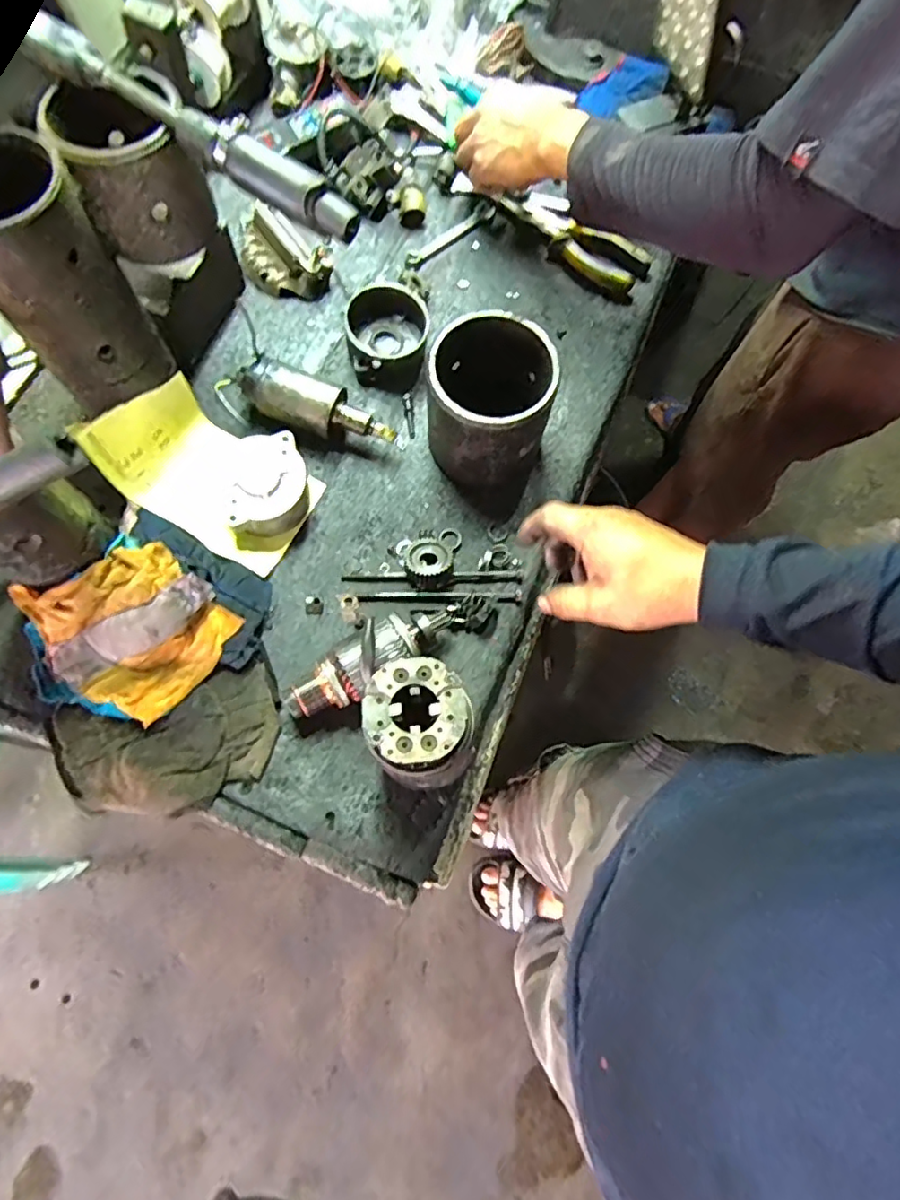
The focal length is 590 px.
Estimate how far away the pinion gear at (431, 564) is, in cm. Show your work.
Edges: (429, 538), (429, 589)
Actual size across the view ≈ 4.7 cm
Size in pixels = 589 - 538 = 51 px
Depth = focal length · actual size / size in pixels = 590 · 4.7 / 51 = 54.4 cm
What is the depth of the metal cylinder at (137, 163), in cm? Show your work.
Edges: (60, 80), (173, 266)
Actual size across the view ≈ 15.0 cm
Size in pixels = √((173 - 60)² + (266 - 80)²) = 218 px
Depth = focal length · actual size / size in pixels = 590 · 15.0 / 218 = 40.6 cm
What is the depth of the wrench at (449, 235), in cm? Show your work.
Edges: (404, 268), (492, 205)
Actual size across the view ≈ 12.0 cm
Size in pixels = √((492 - 404)² + (268 - 205)²) = 108 px
Depth = focal length · actual size / size in pixels = 590 · 12.0 / 108 = 65.6 cm
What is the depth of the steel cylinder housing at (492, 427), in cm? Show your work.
Edges: (493, 311), (493, 517)
Actual size across the view ≈ 19.0 cm
Size in pixels = 517 - 311 = 206 px
Depth = focal length · actual size / size in pixels = 590 · 19.0 / 206 = 54.4 cm
